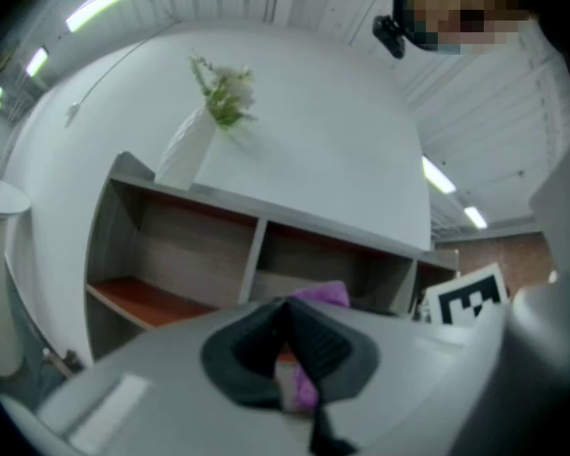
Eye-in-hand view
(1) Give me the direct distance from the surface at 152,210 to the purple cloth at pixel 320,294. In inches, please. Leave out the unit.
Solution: 16.1
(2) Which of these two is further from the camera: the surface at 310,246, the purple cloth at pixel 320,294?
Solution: surface at 310,246
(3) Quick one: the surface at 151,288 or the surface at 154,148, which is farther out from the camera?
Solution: surface at 154,148
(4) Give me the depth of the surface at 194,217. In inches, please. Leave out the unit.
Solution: 12.1
